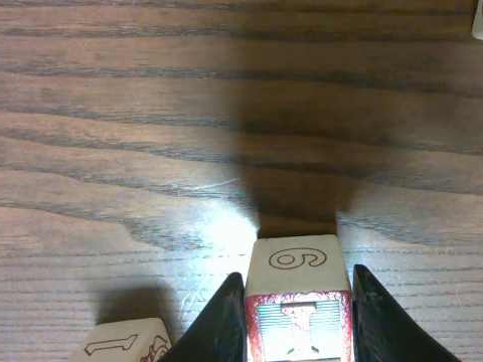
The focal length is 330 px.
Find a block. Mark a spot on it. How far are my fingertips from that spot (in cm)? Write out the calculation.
Where the fingertips would meet: at (290, 299), depth: about 9.5 cm
Block: at (125, 341), depth: about 12.0 cm
Ahead = object depth - fingertip depth = 12.0 - 9.5 = 2.5 cm
Right of the fingertips: about -6.1 cm
Down from the fingertips: about 2.5 cm
Straight-line distance = sqrt(ahead^2 + right^2 + down^2) = sqrt(2.5^2 + (-6.1)^2 + 2.5^2) = 7.1 cm
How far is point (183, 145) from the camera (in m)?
0.111
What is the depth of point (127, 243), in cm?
12.2
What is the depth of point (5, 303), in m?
0.131
